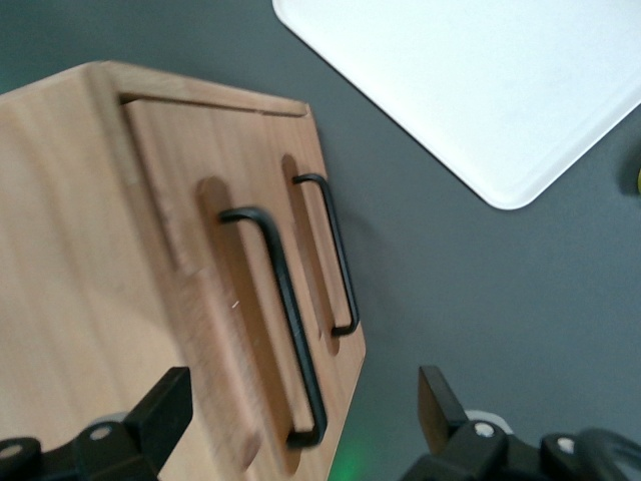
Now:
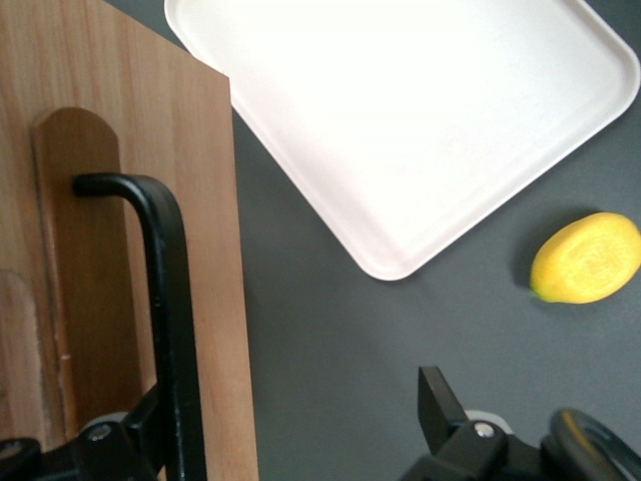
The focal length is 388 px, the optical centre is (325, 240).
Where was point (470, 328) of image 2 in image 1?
[584, 235]
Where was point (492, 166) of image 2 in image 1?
[596, 100]
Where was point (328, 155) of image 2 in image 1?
[446, 113]
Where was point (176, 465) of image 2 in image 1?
on the gripper
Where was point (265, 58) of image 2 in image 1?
[378, 36]
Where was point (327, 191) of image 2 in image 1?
[449, 144]
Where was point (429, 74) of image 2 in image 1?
[533, 29]
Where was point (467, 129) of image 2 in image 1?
[571, 72]
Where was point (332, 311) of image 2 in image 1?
[462, 242]
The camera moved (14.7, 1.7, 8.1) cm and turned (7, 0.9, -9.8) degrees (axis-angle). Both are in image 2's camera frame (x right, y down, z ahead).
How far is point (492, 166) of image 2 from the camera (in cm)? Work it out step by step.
Match in image 1: (596, 100)
Lens distortion: small
Corrected for the turn = (596, 100) rotated by (-7, -0.9, 9.8) degrees = (595, 198)
Parallax in x = 595 - 492 = 103 px
Pixels from centre = 595 - 325 = 270 px
Depth = (focal length * move right - pixels from centre * move ahead) / parallax = (388 * 14.7 - 270 * 8.1) / 103 = (5703.6 - 2187) / 103 = 3516.6 / 103 = 34.1 cm
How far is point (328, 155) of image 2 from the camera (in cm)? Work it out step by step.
Match in image 1: (446, 113)
Lens distortion: small
Corrected for the turn = (446, 113) rotated by (-7, -0.9, 9.8) degrees = (451, 185)
Parallax in x = 451 - 328 = 123 px
Pixels from centre = 451 - 325 = 126 px
Depth = (focal length * move right - pixels from centre * move ahead) / parallax = (388 * 14.7 - 126 * 8.1) / 123 = (5703.6 - 1020.6) / 123 = 4683 / 123 = 38.1 cm
